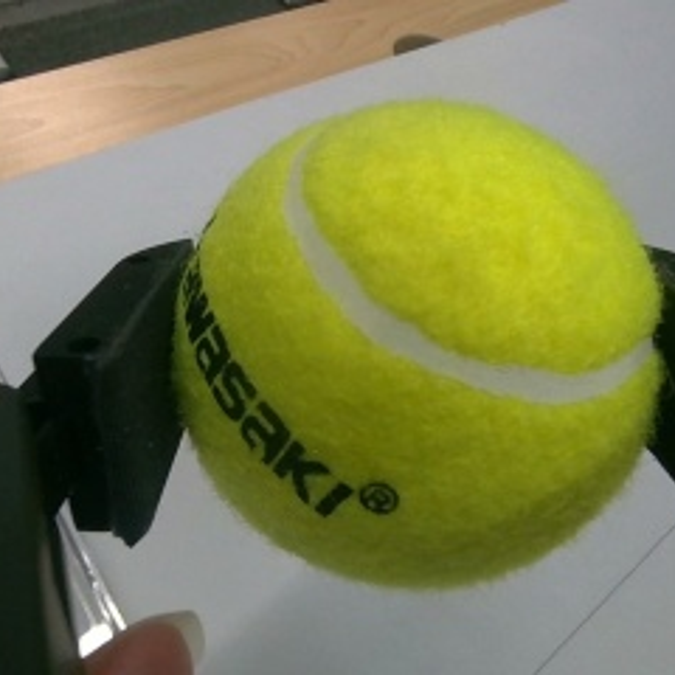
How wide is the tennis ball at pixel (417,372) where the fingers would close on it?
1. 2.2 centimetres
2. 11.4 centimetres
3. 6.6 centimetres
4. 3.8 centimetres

3.

